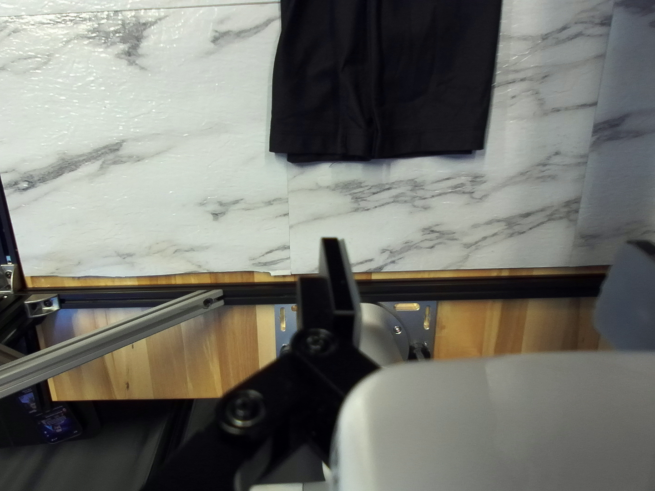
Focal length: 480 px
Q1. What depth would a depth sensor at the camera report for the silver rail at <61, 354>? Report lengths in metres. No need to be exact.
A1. 0.41 m

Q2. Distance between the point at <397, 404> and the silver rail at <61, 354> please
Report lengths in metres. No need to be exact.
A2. 0.43 m

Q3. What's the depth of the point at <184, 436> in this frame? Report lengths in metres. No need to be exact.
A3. 1.04 m

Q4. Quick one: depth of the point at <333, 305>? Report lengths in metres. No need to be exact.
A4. 0.11 m

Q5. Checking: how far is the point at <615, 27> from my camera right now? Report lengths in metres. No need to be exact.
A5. 0.48 m

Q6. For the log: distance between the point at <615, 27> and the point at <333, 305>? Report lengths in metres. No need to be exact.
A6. 0.50 m

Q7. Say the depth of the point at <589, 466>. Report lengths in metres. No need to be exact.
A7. 0.07 m

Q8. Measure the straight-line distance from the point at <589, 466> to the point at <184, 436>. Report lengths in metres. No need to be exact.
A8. 1.11 m

